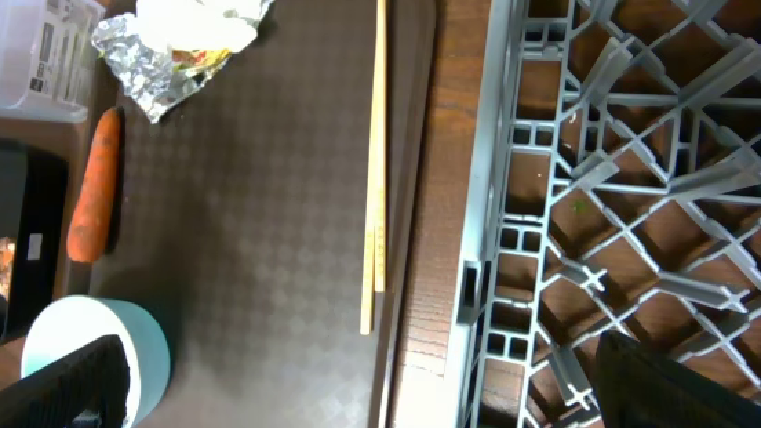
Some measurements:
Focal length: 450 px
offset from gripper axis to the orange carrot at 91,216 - 23.2 centimetres to the left, 9.1 centimetres down
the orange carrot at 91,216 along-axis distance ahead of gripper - 26.3 centimetres
